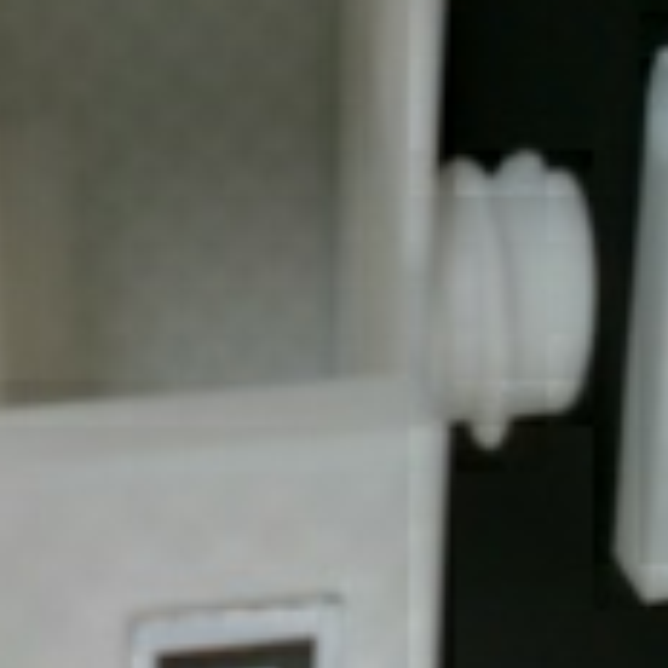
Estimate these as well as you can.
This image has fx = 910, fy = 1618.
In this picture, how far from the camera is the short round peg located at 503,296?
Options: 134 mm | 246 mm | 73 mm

134 mm

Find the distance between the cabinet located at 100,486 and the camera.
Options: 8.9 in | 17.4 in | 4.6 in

4.6 in

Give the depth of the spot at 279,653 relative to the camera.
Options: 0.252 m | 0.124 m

0.124 m

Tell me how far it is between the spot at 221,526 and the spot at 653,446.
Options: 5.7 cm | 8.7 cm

8.7 cm

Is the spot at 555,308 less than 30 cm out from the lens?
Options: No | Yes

Yes

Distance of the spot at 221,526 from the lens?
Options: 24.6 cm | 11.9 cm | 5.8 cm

11.9 cm

